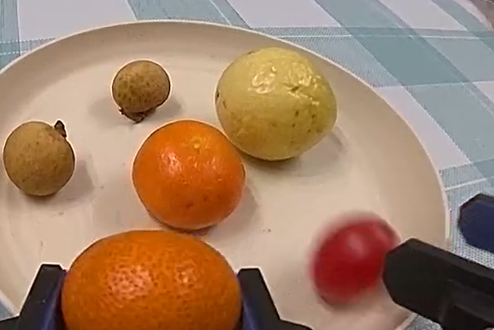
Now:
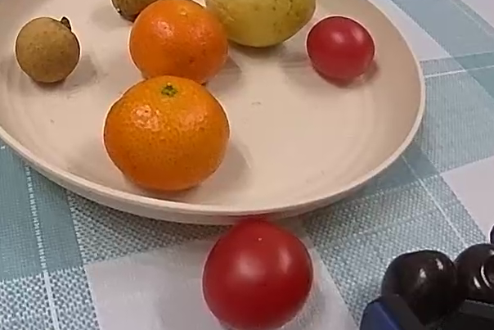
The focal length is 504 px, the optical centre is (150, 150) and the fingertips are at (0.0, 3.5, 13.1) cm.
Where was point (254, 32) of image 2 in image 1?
[270, 147]
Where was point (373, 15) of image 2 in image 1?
[396, 125]
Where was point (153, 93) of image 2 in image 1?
[141, 255]
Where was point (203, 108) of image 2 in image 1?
[202, 276]
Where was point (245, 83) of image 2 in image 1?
[256, 207]
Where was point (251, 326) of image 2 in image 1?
out of view
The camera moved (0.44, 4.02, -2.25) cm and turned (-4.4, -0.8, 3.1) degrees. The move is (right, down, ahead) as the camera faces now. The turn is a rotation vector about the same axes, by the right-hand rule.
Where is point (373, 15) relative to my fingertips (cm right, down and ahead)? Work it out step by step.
In image 1: (396, 125)
Lens distortion: too large to triangulate
Depth ≈ 27.1 cm
Right of the camera ≈ 13.2 cm
Down from the camera ≈ -8.0 cm
From the fingertips = (right, down, depth) − fingertips = (13.2, -8.0, 27.1) − (0.0, 3.5, 13.1) = (13.2, -11.5, 14.0) cm
Is that point where the fingertips would close? no
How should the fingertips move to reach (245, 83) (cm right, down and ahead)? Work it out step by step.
In image 1: (256, 207)
Lens distortion: small
Corrected for the turn = (256, 207) rotated by (4.4, 0.8, -3.1) degrees = (265, 162)
Parallax in y = 162 − 83 = 79 px
Pixels from centre = 162 − 150 = 12 px
Depth = (focal length × move down − pixels from centre × move ahead) ÷ parallax = (504 × 4.02 − 12 × (-2.25)) ÷ 79 = (2026.08 − (-27)) ÷ 79 = 2053.08 ÷ 79 = 26.0 cm
Right of the camera ≈ 5.0 cm
Down from the camera ≈ -3.6 cm
From the fingertips = (right, down, depth) − fingertips = (5.0, -3.6, 26.0) − (0.0, 3.5, 13.1) = (5.0, -7.1, 12.9) cm
Is that point where the fingertips would close? no
